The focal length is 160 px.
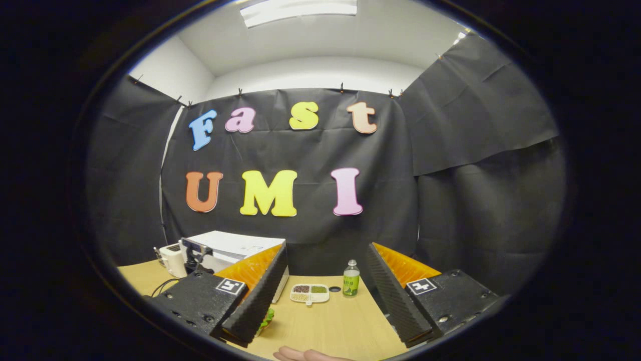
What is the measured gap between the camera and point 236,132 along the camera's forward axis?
36.32 inches

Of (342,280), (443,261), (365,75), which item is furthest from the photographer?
(365,75)

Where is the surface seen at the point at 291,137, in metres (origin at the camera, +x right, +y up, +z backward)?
(-0.190, 0.327, -0.935)

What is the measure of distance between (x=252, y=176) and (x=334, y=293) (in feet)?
2.72

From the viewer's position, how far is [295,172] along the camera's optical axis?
2.977 ft

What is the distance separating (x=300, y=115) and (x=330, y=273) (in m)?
1.13

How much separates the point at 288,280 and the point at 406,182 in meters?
0.88

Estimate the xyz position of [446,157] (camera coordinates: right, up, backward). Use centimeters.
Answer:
(56.6, 13.8, -55.3)

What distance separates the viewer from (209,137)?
34.28 inches

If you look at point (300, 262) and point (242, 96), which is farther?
point (242, 96)

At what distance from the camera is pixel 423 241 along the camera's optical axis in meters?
0.69

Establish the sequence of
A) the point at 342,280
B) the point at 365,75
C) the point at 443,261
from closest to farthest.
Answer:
1. the point at 443,261
2. the point at 342,280
3. the point at 365,75

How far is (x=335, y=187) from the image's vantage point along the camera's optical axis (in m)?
0.88

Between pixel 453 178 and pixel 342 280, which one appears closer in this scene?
pixel 453 178

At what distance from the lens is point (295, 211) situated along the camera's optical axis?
0.87 m

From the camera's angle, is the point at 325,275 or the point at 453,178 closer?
the point at 453,178

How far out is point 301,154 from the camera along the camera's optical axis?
36.40 inches

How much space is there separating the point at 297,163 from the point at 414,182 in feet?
2.30

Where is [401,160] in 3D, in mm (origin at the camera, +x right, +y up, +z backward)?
(467, 156, -857)

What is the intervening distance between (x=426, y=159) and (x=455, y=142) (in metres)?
0.23

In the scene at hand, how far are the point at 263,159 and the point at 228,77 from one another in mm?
1450

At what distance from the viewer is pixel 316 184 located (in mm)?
892

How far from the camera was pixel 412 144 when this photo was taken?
2.703 feet
